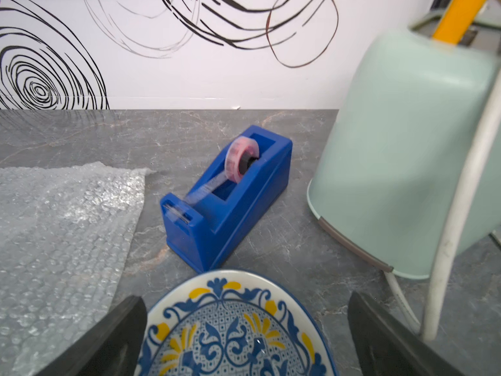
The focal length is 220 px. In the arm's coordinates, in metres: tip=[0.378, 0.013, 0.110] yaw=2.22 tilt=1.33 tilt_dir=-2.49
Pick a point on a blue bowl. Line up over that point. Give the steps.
Blue bowl: pixel (234, 323)
Spot straight below the gripper: (250, 353)
Error right in the image: about -0.011 m
Error up in the image: about 0.014 m
Image right, in the arm's axes = (cos(yaw), sin(yaw)) = (cos(2.22), sin(2.22)) = (-0.605, 0.797)
Image up, in the arm's axes = (-sin(yaw), cos(yaw)) = (-0.797, -0.605)
Move = error right * image right + error up * image up = -0.011 * (-0.605, 0.797) + 0.014 * (-0.797, -0.605) = (-0.005, -0.017) m
New position = tip + move = (0.378, 0.013) + (-0.005, -0.017) = (0.373, -0.004) m
Length of the move = sqrt((-0.005)^2 + (-0.017)^2) = 0.018 m
Lined up before moving (within 0.02 m)? 0.018 < 0.02, so yes
